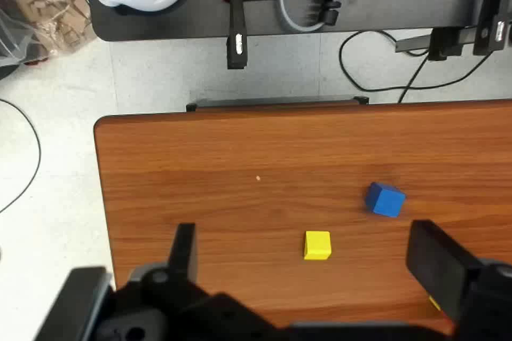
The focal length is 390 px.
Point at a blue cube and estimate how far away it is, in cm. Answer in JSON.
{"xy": [386, 198], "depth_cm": 45.6}
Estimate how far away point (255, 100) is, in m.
1.20
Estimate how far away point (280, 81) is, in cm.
118.1
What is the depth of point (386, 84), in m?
1.19
